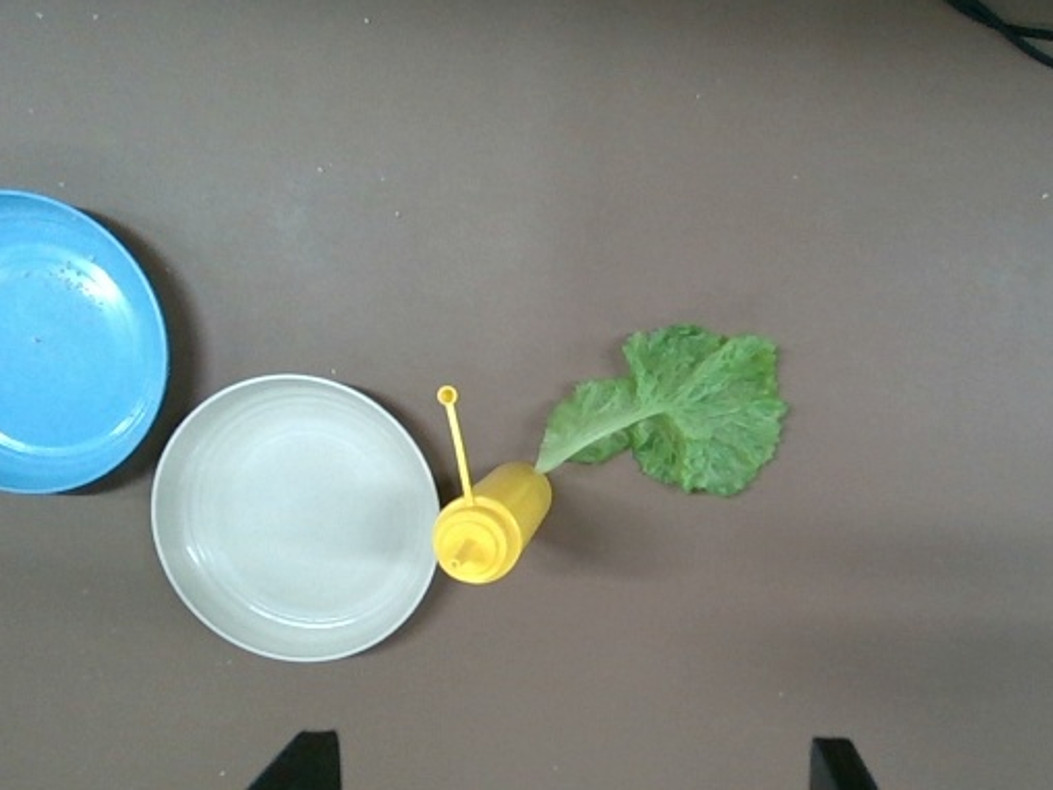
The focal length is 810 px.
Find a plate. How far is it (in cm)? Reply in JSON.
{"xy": [65, 326], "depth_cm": 53.9}
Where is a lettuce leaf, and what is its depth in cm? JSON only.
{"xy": [697, 409], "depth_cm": 53.4}
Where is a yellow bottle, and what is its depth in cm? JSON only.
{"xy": [486, 527], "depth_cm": 41.3}
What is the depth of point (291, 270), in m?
0.543
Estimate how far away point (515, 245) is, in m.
0.539
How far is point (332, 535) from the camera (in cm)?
56.1
